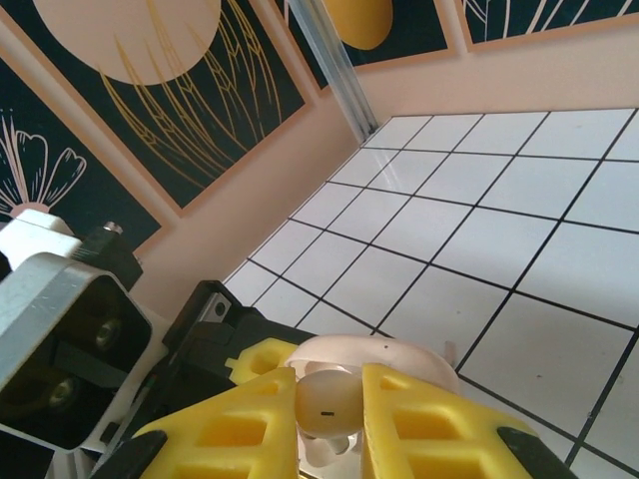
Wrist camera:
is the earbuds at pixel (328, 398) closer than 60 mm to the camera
No.

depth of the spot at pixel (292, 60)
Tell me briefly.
Looks like 718 mm.

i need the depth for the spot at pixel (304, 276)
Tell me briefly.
It's roughly 551 mm from the lens.

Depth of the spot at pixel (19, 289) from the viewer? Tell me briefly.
It's 98 mm away.

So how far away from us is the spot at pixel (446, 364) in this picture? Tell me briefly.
The depth is 106 mm.

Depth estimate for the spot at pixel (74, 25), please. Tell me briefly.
It's about 523 mm away.

